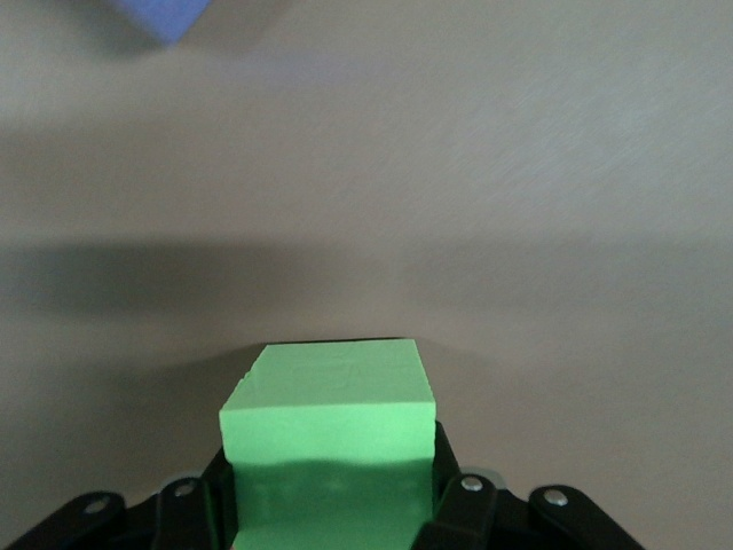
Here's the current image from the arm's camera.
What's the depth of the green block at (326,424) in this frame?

0.127 metres

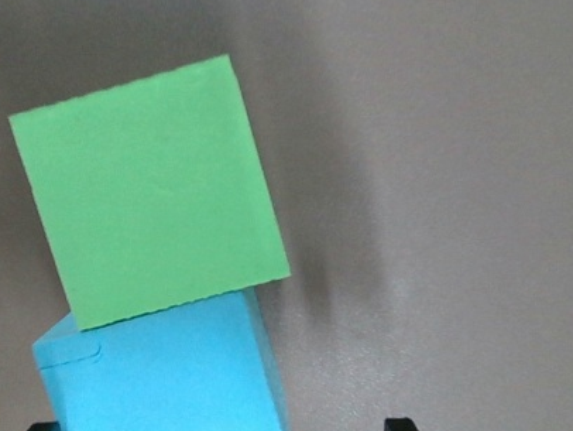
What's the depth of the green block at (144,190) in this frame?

0.137 metres

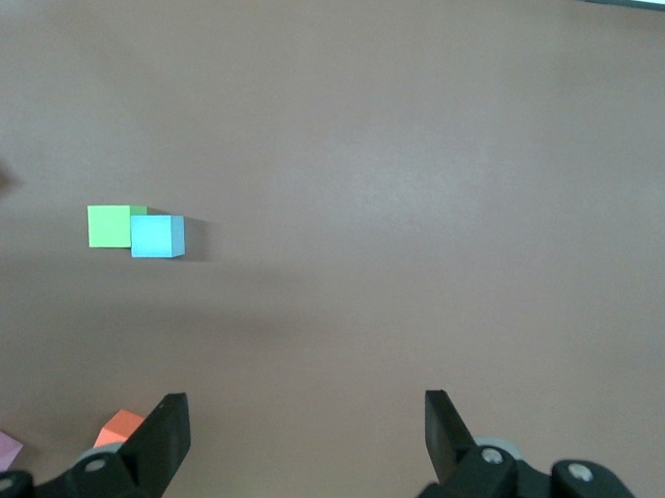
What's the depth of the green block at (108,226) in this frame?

0.574 metres

